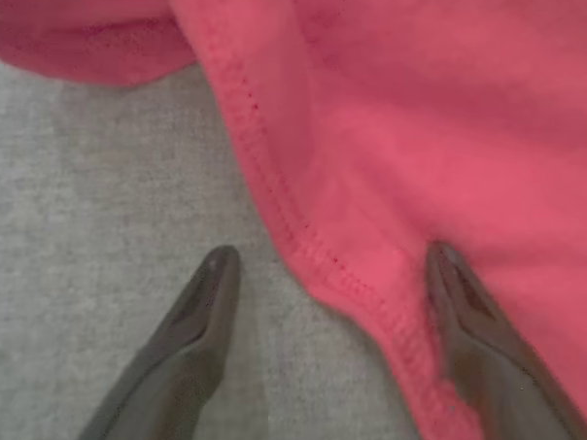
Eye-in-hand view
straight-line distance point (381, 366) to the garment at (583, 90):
7.9 cm
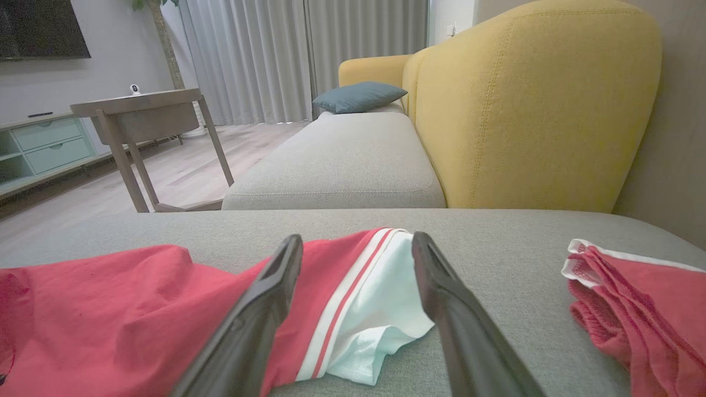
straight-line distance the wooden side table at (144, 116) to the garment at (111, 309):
99.9 cm
